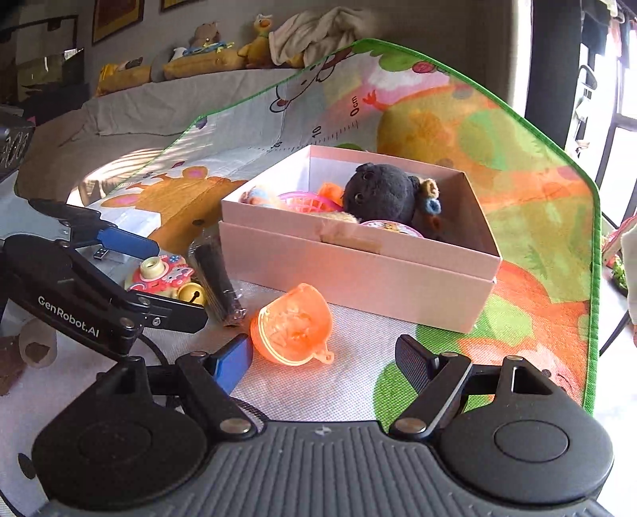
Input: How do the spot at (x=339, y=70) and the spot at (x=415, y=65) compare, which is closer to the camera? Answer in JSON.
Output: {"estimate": "spot at (x=415, y=65)"}
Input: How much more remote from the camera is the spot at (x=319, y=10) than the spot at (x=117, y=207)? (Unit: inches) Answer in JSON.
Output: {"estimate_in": 20.7}
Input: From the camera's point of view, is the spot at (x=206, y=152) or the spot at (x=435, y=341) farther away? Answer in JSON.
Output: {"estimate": "spot at (x=206, y=152)"}
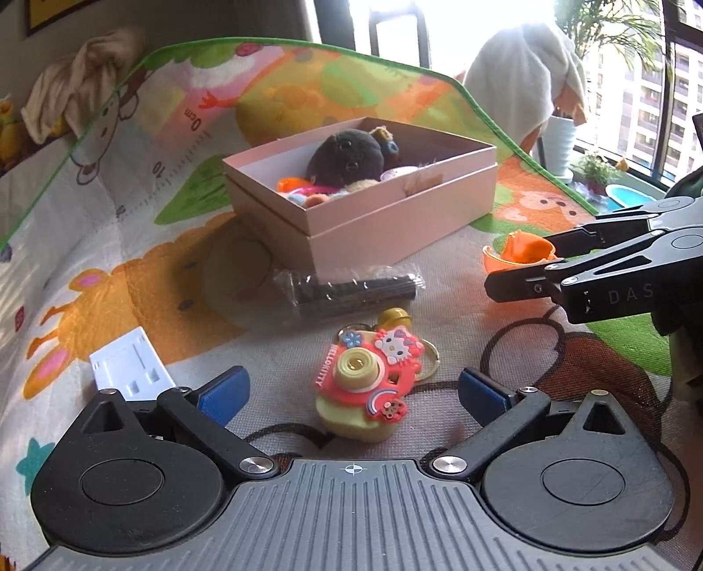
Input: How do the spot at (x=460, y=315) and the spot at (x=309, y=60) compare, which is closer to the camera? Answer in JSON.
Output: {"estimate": "spot at (x=460, y=315)"}
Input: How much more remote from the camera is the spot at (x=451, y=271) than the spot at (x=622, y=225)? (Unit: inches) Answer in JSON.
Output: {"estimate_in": 3.1}
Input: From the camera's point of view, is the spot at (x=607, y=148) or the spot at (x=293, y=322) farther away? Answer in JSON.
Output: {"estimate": "spot at (x=607, y=148)"}
